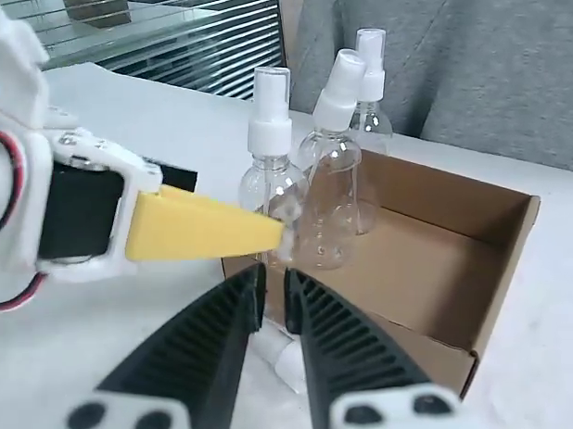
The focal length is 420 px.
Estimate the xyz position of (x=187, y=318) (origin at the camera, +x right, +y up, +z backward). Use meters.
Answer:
(-0.024, -0.026, -0.104)

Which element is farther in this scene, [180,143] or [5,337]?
[180,143]

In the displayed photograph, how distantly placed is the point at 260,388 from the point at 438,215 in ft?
0.61

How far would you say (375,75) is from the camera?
0.26m

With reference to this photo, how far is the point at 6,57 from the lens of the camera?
0.419 feet

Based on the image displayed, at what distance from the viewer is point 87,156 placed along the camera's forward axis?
146 millimetres

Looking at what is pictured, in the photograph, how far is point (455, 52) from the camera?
1.282 ft

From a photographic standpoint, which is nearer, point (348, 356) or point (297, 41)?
point (348, 356)

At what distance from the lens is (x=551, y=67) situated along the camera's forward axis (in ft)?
1.15

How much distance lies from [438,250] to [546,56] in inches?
7.69

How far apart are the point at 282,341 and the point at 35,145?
17.2 cm

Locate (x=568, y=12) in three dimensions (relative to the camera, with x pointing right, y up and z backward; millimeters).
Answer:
(224, 161, -326)

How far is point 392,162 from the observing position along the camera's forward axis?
317 mm

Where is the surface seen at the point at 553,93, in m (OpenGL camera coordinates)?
(0.230, 0.105, -0.358)

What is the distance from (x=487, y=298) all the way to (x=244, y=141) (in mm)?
316

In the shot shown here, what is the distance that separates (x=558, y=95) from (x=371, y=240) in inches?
8.33

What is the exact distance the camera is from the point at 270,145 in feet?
0.70

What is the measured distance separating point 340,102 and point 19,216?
16.2 centimetres

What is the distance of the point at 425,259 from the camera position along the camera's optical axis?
0.30m

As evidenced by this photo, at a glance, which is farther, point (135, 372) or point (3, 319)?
point (3, 319)

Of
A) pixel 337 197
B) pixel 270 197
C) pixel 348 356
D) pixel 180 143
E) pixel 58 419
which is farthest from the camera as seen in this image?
pixel 180 143

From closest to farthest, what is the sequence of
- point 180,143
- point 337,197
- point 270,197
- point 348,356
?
point 348,356
point 270,197
point 337,197
point 180,143

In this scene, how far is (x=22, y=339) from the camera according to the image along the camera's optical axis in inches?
10.19
